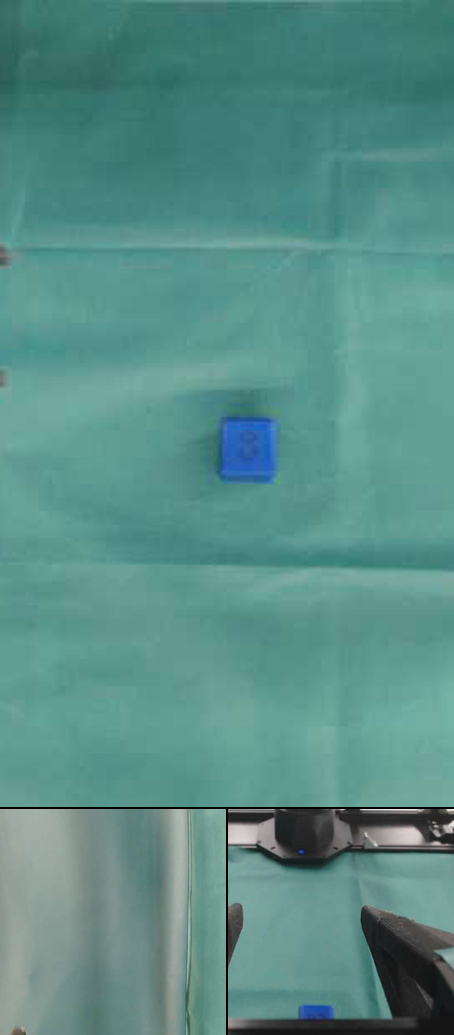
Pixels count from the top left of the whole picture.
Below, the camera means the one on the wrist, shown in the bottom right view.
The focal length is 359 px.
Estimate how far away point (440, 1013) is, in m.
0.10
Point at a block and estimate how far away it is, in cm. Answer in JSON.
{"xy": [316, 1011], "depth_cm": 40.3}
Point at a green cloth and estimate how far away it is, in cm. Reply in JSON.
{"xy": [305, 917], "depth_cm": 59.4}
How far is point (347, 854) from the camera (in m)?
0.74
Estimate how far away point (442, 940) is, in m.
0.11
